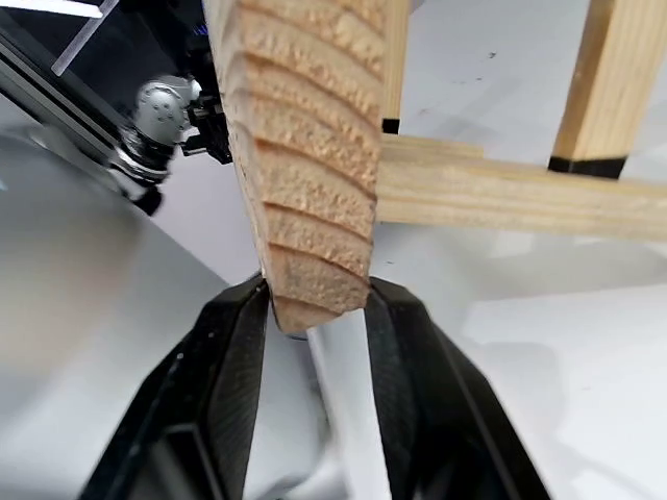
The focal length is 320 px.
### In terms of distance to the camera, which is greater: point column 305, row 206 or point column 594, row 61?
point column 594, row 61

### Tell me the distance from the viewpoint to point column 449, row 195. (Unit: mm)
about 122 mm

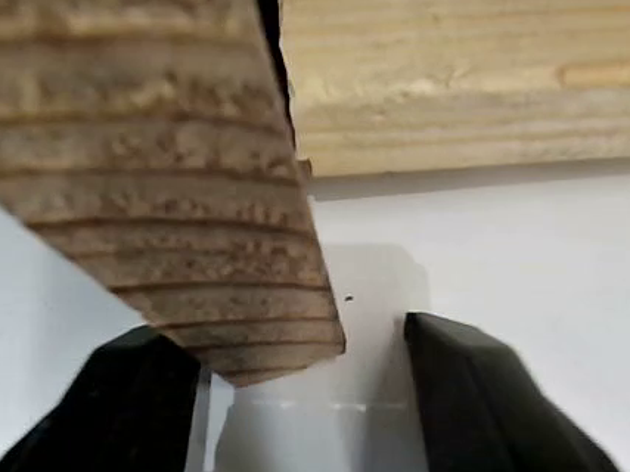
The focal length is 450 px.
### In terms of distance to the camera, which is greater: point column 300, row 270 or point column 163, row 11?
point column 300, row 270

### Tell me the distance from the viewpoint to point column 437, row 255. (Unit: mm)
about 109 mm

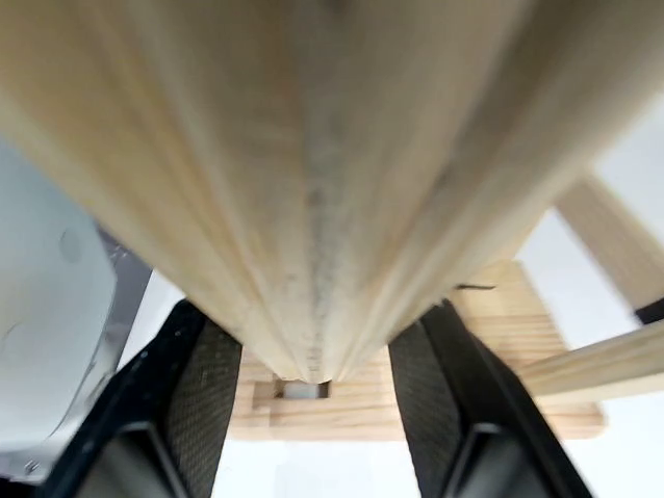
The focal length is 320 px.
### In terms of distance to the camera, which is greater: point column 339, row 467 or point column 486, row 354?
point column 339, row 467

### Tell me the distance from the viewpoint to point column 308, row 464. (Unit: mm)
about 189 mm

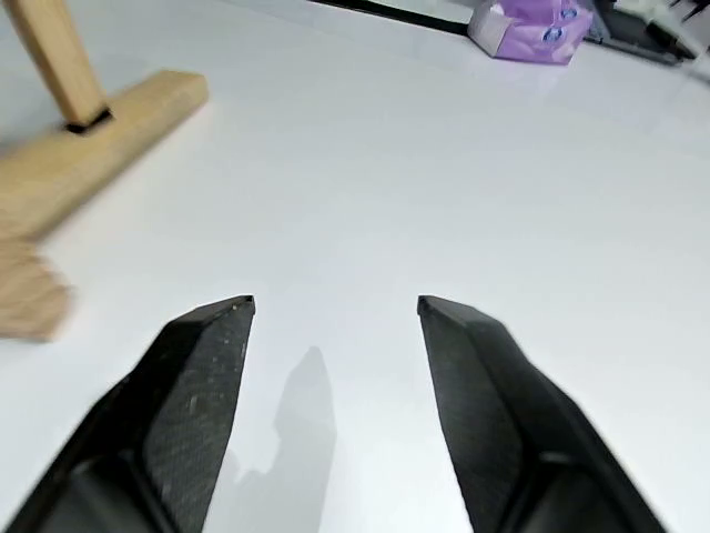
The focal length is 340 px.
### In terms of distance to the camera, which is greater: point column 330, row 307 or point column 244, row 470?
point column 330, row 307

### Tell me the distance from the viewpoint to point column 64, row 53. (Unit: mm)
about 176 mm

